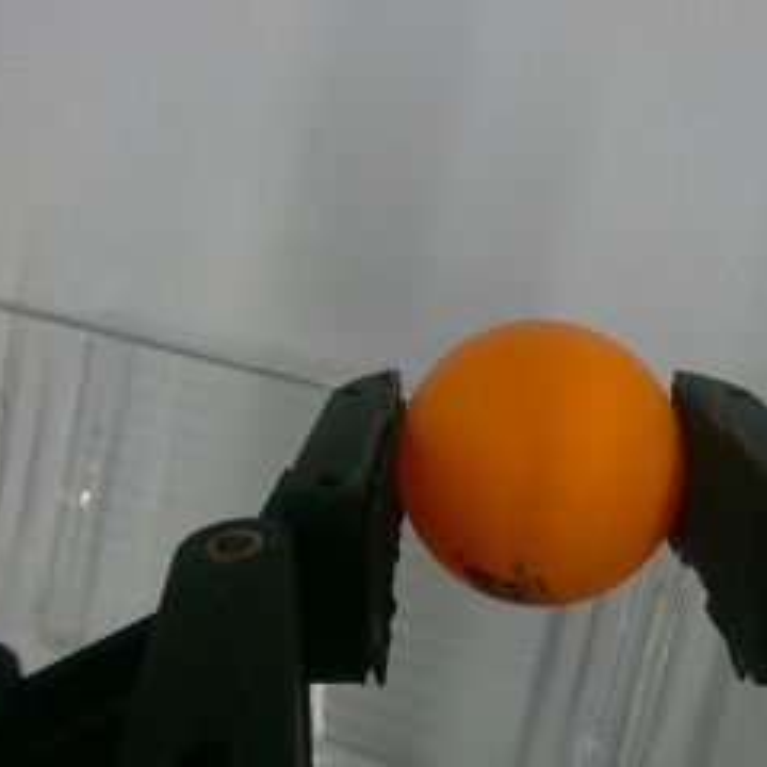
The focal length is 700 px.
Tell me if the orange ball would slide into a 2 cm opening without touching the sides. no
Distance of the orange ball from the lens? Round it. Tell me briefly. Close to 8 cm.
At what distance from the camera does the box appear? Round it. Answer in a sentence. The box sits about 32 cm away.
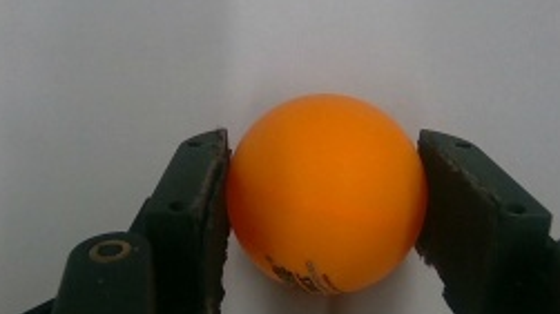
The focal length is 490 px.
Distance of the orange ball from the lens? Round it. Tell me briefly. Close to 7 cm.
